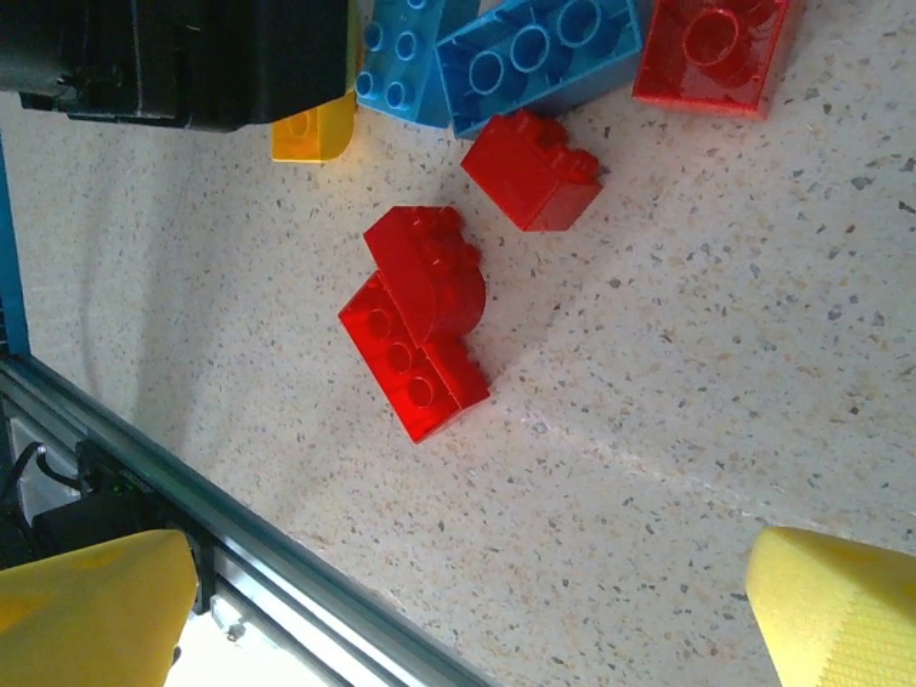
- how much to nudge the hand left or right for the blue brick @ (398,82)
a: left by 23 mm
b: right by 23 mm
- a
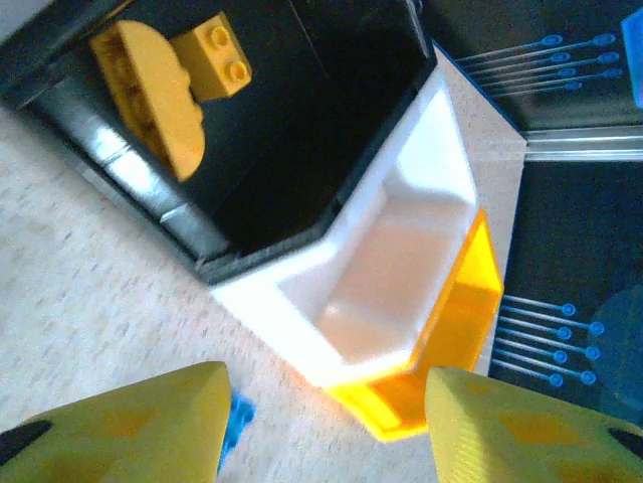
- how much to nudge the hand left or right for the yellow lego @ (208,50)
a: left by 54 mm
b: right by 54 mm
- a
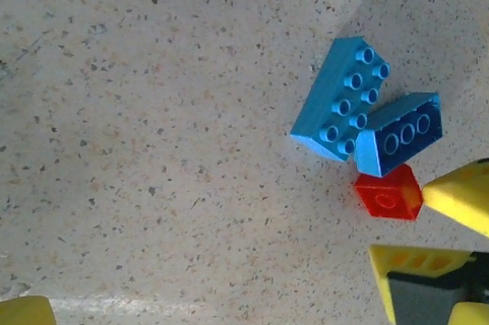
- how much to nudge the hand left or right for the blue brick @ (332,116)
a: right by 45 mm
b: left by 45 mm
- a
